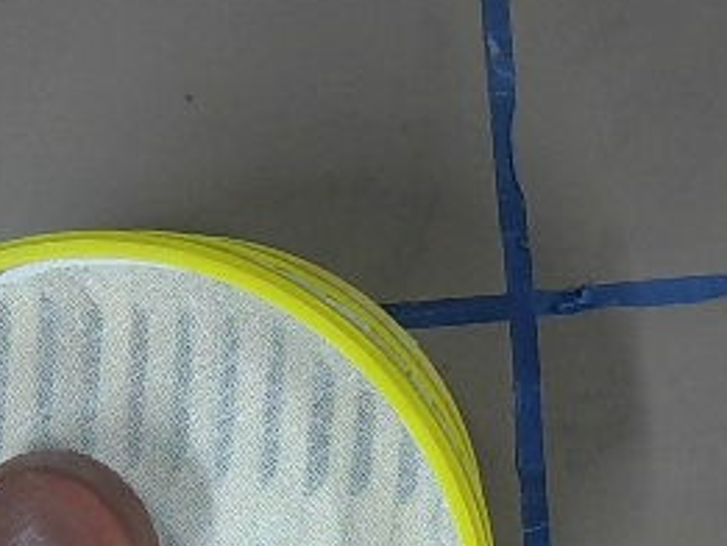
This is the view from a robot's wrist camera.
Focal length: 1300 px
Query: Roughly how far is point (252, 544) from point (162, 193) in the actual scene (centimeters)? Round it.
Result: I get 14 centimeters.
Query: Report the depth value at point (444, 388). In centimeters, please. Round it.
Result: Approximately 45 centimeters.
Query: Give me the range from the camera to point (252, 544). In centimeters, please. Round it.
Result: About 39 centimeters from the camera.
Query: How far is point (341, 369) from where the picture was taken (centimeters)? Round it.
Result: It's about 39 centimeters away.
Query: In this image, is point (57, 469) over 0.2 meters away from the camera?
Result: yes
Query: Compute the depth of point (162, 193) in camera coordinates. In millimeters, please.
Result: 477 millimeters from the camera.
